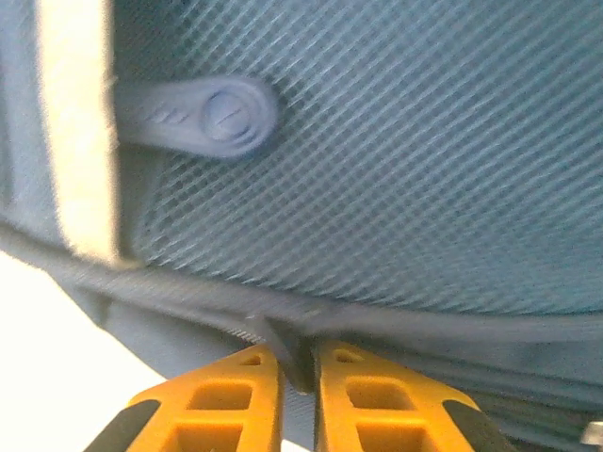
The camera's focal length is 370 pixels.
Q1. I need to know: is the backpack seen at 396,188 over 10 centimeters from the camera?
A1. No.

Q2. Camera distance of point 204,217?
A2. 6.9 centimeters.

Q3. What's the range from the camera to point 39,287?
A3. 20.9 centimeters.

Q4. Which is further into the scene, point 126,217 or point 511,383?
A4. Point 511,383.

